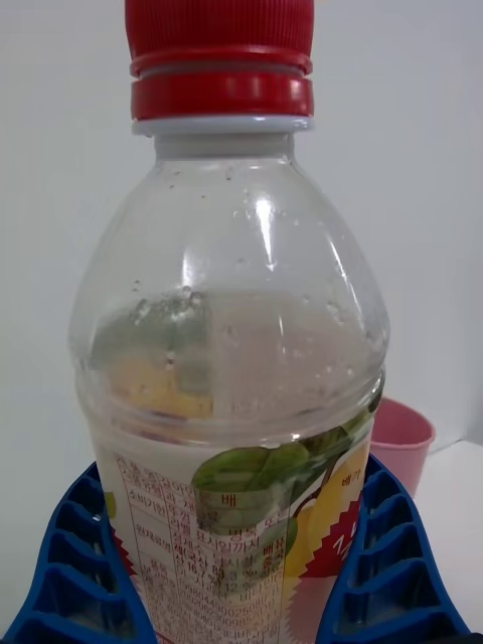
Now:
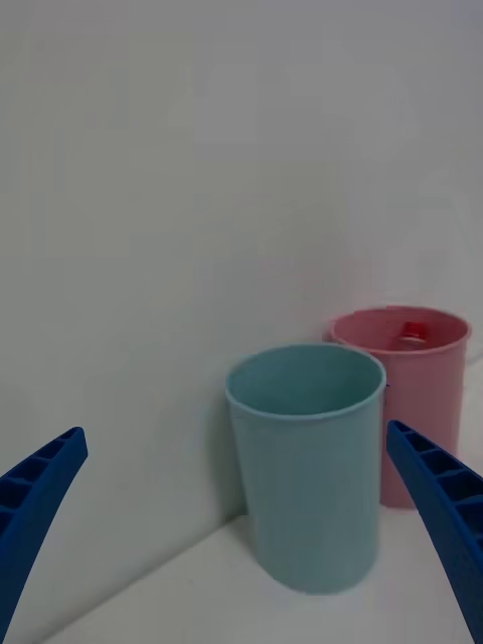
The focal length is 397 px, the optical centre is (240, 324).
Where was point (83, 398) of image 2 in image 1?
[49, 420]
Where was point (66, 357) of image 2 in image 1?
[45, 375]
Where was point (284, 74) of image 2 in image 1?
[314, 160]
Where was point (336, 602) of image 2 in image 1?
out of view
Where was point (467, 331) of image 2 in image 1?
[430, 430]
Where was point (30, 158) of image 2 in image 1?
[68, 175]
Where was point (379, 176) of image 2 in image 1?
[375, 268]
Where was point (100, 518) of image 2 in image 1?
[28, 553]
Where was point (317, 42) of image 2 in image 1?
[348, 141]
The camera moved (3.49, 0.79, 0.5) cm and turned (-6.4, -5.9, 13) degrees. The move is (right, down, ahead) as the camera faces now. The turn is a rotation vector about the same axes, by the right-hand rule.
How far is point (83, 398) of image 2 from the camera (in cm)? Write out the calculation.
Match in image 1: (49, 420)
Lens distortion: small
Without the rotation = (49, 420) rotated by (6.4, 5.9, -13) degrees = (120, 405)
Shift in x = 120 - 83 = 37 px
Pixels from centre = 120 - 240 = -120 px
Depth = (focal length * move right - pixels from centre * move ahead) / shift = (397 * 3.49 - (-120) * 0.5) / 37 = (1385.53 - (-60)) / 37 = 1445.53 / 37 = 39.1 cm
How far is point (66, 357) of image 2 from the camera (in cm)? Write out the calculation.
Match in image 1: (45, 375)
Lens distortion: small
Without the rotation = (45, 375) rotated by (6.4, 5.9, -13) degrees = (106, 365)
Shift in x = 106 - 66 = 40 px
Pixels from centre = 106 - 240 = -134 px
Depth = (focal length * move right - pixels from centre * move ahead) / shift = (397 * 3.49 - (-134) * 0.5) / 40 = (1385.53 - (-67)) / 40 = 1452.53 / 40 = 36.3 cm
